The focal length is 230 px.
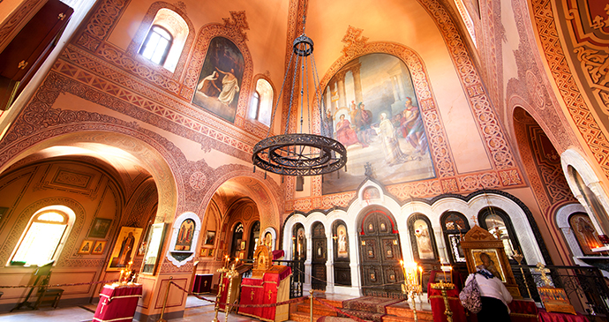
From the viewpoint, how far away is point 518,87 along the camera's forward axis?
369 cm

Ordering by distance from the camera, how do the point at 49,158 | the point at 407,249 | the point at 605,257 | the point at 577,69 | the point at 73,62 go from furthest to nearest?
the point at 49,158 > the point at 407,249 > the point at 73,62 > the point at 605,257 > the point at 577,69

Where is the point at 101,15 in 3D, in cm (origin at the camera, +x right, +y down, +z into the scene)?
(-537, -385, 606)

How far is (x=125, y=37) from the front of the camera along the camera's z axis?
21.2ft

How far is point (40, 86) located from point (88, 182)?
610 centimetres

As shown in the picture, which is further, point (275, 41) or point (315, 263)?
point (275, 41)

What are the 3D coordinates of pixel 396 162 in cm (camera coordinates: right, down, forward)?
(331, 6, 823)

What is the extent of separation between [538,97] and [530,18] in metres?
1.08

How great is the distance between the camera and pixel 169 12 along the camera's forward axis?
25.6ft

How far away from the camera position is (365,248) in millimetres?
8055

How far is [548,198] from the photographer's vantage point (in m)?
5.54

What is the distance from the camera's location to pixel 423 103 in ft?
27.1

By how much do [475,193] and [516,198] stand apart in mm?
865

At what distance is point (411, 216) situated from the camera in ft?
24.4

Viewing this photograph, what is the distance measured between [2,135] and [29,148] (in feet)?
4.70

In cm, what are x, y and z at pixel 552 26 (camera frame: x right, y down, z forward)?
(264, -143, 244)

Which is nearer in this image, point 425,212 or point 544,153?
point 544,153

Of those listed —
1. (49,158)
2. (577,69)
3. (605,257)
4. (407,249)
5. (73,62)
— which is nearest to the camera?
(577,69)

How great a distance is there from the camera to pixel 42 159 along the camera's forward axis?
26.6ft

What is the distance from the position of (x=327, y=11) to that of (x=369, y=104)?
469 centimetres

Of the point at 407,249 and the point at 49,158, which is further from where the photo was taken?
the point at 49,158

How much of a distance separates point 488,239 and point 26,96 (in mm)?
9488

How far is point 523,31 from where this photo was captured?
283 cm
